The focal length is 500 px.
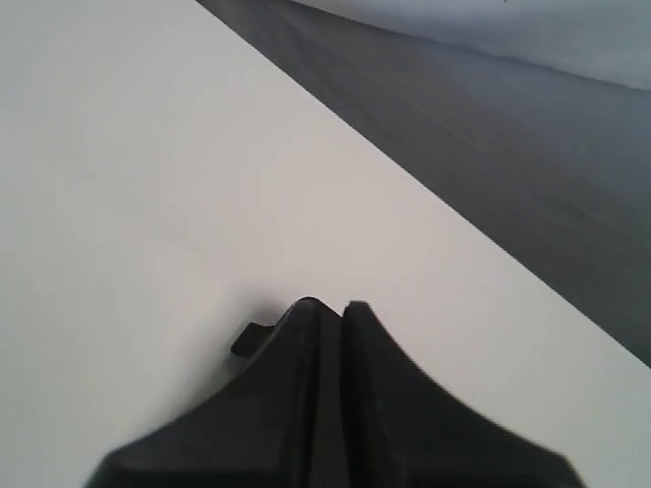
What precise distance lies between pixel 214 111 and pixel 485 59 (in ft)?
1.377

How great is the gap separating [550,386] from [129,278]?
1.242ft

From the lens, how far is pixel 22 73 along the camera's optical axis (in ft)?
1.476

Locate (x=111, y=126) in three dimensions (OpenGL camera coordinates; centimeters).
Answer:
(-19.1, 8.7, -45.2)

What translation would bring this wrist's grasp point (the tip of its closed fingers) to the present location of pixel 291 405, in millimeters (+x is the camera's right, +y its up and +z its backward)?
(-6, 8, 49)

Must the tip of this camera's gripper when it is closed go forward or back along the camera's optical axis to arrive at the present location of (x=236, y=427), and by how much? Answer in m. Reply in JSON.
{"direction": "back", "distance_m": 0.056}

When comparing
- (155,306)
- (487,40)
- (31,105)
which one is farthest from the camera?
(487,40)

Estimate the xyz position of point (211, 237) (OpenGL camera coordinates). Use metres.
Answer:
(-0.097, -0.012, -0.428)

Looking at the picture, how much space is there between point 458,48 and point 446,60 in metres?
0.027

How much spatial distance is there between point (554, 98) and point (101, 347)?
63.8 cm

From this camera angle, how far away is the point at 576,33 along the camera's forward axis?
62.5 cm

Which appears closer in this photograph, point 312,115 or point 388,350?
point 388,350

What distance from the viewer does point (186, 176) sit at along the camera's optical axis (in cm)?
45.0

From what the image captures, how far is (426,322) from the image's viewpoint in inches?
17.83

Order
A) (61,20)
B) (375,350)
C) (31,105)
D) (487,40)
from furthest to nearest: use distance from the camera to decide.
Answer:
(487,40) → (61,20) → (31,105) → (375,350)

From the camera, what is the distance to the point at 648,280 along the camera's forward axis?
0.799 m

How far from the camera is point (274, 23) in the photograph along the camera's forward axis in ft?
2.933

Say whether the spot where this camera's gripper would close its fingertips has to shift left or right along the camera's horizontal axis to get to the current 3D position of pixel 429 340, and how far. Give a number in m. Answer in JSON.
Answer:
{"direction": "right", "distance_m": 0.091}

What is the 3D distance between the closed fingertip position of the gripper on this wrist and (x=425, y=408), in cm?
5.1

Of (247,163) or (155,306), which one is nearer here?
(155,306)

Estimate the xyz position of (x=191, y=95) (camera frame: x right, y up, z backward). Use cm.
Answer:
(-13.1, 12.7, -49.7)

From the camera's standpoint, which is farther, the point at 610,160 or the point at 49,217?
the point at 610,160

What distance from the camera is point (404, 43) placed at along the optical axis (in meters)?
0.772

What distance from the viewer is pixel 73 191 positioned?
16.15 inches

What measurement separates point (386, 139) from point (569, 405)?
1.891 feet

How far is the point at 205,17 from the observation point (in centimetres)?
55.6

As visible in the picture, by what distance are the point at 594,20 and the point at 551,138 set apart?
17.8 cm
